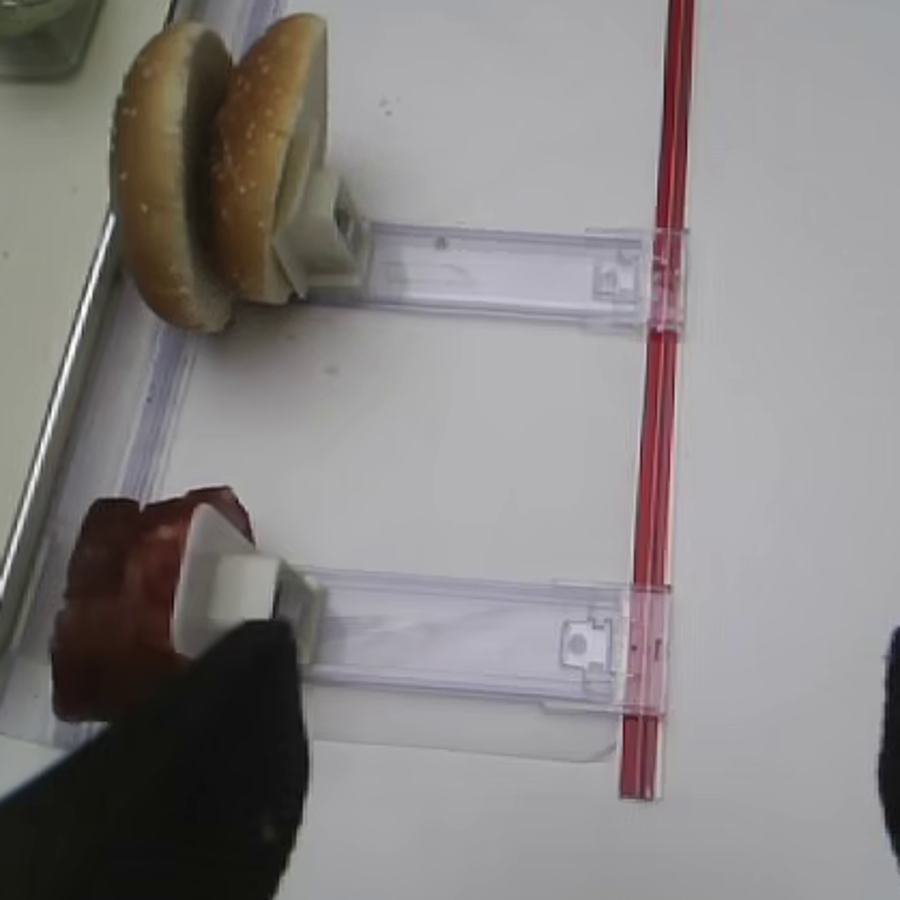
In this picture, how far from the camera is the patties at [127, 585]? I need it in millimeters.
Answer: 263 millimeters.
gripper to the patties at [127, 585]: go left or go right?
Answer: Left.
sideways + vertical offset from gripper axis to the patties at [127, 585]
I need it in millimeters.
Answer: 115 millimeters to the left; 62 millimeters down.
